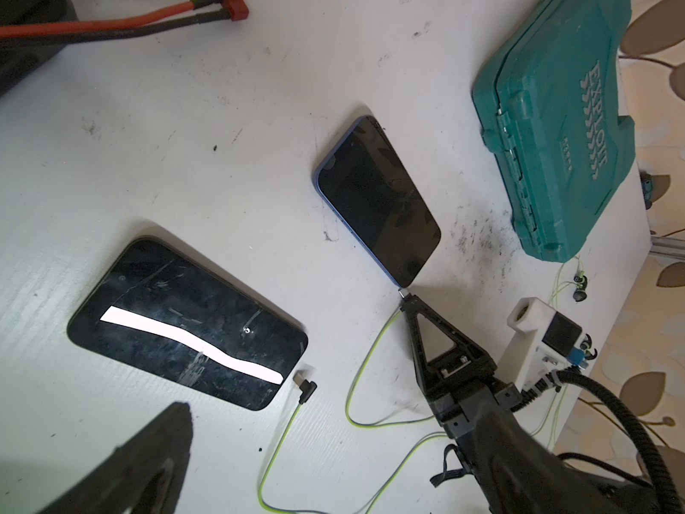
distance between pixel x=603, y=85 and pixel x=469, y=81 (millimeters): 151
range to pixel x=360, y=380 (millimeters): 293
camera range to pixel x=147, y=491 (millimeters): 76
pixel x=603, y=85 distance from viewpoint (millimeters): 306
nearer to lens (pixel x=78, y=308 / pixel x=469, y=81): pixel x=78, y=308
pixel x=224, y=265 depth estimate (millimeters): 199
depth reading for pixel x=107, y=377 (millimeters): 176
